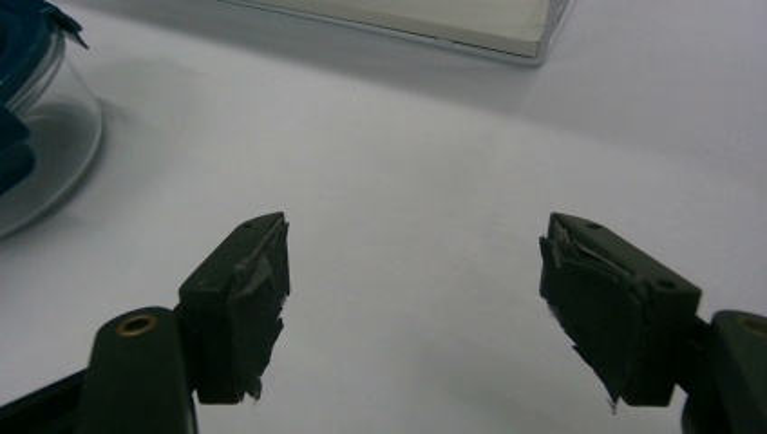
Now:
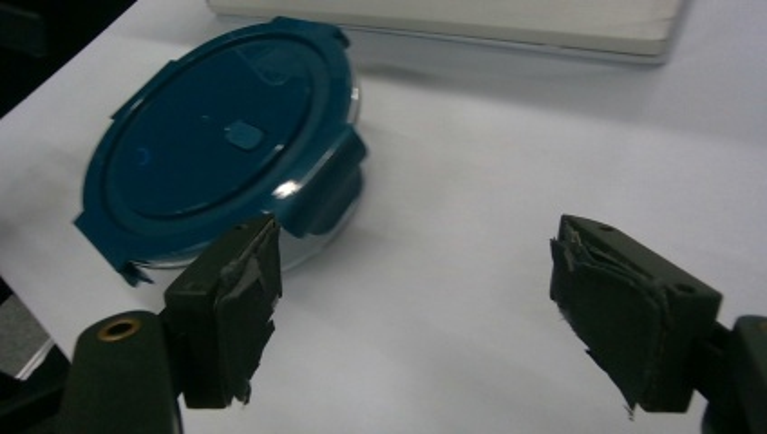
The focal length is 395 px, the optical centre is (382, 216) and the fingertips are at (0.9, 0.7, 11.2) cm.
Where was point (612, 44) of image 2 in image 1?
[495, 42]
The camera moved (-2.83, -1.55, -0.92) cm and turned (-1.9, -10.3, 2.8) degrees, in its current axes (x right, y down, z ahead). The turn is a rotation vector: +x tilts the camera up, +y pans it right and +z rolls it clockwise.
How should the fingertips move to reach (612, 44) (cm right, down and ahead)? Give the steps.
Match in image 1: (495, 42)
Lens distortion: small
Corrected for the turn = (495, 42) rotated by (1.9, 10.3, -2.8) degrees = (569, 5)
Parallax in x = 569 - 612 = -43 px
Pixels from centre = 569 - 382 = 187 px
Depth = (focal length * move right - pixels from centre * move ahead) / parallax = (395 * (-2.83) - 187 * (-0.92)) / (-43) = (-1117.85 - (-172.04)) / (-43) = -945.81 / (-43) = 22.0 cm
Right of the camera: about 12.9 cm
Down from the camera: about -9.7 cm
Offset = (right, down, depth) - fingertips = (12.9, -9.7, 22.0) - (0.9, 0.7, 11.2) = (12.0, -10.4, 10.8) cm
If I closed now, would that point be between the fingertips? no
